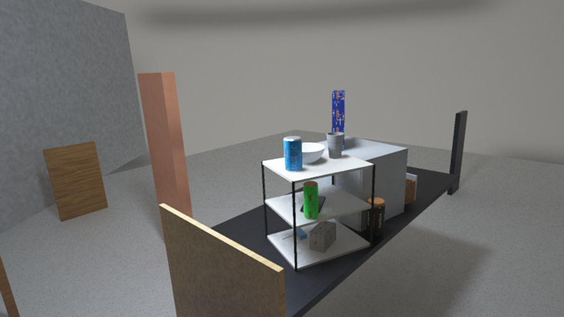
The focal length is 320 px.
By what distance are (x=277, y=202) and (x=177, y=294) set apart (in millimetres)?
606

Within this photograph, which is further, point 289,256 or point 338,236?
point 338,236

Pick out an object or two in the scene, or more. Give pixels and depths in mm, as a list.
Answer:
- box (322, 236): 1234 mm
- can (310, 200): 1140 mm
- cup (335, 144): 1280 mm

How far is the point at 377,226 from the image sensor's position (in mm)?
1365

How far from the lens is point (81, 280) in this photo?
94.39 inches

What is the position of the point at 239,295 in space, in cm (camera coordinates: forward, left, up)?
(102.7, 13.7, -44.1)

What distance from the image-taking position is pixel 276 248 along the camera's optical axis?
1321mm

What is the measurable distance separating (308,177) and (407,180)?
0.807 m

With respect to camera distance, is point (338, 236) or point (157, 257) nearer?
point (338, 236)

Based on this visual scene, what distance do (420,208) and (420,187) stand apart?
12.40 inches

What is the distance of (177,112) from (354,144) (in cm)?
135.8

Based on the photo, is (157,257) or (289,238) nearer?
(289,238)

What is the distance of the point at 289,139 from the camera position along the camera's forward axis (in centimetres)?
113.3

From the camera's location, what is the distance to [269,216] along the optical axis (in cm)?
161.2

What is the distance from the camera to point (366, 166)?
1.198m

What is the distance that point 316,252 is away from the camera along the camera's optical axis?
4.136ft

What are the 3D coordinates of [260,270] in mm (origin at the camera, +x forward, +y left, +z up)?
(913, 62, -321)

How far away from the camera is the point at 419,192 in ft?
6.000
